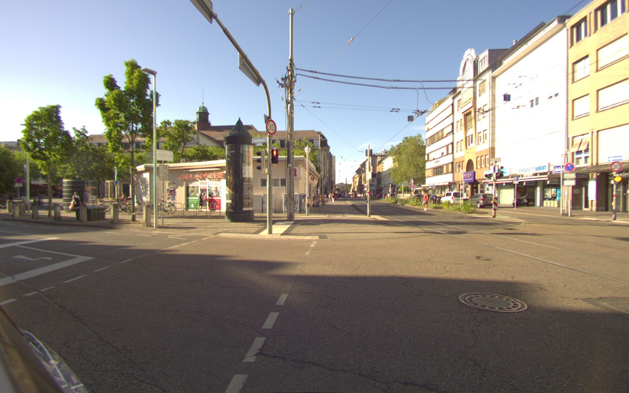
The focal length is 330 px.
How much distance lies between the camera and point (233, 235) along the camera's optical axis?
11.8m

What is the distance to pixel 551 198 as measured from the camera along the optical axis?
31203 mm

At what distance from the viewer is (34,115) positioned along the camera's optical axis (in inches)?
819

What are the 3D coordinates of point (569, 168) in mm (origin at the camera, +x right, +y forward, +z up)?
(17911, 22550, 1787)

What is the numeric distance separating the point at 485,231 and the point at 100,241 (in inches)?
508

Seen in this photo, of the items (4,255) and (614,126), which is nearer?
(4,255)

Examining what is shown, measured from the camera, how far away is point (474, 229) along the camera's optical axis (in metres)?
12.1

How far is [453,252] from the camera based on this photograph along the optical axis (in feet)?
25.0

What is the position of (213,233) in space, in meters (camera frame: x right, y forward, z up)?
(-3.71, 12.59, -1.45)

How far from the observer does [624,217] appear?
60.4 ft

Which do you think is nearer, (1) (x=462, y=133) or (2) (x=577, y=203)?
(2) (x=577, y=203)

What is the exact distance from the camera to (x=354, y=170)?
20.4m

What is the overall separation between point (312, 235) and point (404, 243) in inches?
132

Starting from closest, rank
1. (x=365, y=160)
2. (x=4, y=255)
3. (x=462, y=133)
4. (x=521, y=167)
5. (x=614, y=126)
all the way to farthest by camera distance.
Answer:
(x=4, y=255) → (x=365, y=160) → (x=614, y=126) → (x=521, y=167) → (x=462, y=133)

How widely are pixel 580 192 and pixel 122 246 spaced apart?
34.9m

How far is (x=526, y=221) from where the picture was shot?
50.6 ft

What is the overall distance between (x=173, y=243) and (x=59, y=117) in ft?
61.9

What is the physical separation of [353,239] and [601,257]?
5.72m

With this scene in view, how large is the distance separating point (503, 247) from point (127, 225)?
50.6 feet

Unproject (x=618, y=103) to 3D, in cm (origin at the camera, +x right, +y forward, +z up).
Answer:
(2236, 2369, 647)

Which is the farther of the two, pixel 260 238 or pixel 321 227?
pixel 321 227

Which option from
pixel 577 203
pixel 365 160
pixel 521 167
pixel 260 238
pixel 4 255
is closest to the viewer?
pixel 4 255

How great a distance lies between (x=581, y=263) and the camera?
620 centimetres
